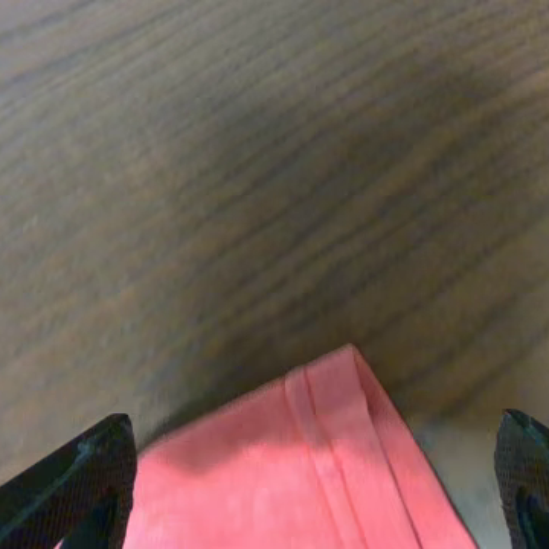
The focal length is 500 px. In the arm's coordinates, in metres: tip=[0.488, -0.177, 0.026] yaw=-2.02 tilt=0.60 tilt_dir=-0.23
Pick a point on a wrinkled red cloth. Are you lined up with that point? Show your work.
Wrinkled red cloth: at (296, 471)
Where the gripper would land, going straight down: (329, 427)
Gap right in the picture: about -0.009 m
Gap up in the picture: about -0.012 m
Picture right, in the arm's axes = (cos(yaw), sin(yaw)) = (cos(-2.02), sin(-2.02)) = (-0.434, -0.901)
Picture up, in the arm's axes = (-sin(yaw), cos(yaw)) = (0.901, -0.434)
Move = gap right * picture right + gap up * picture up = -0.009 * (-0.434, -0.901) + (-0.012) * (0.901, -0.434) = (-0.007, 0.013) m
Target = tip + move = (0.488, -0.177) + (-0.007, 0.013) = (0.481, -0.164) m
Distance to move = sqrt((-0.007)^2 + 0.013^2) = 0.015 m
Lined up (within 0.02 m)? 0.015 < 0.02, so yes
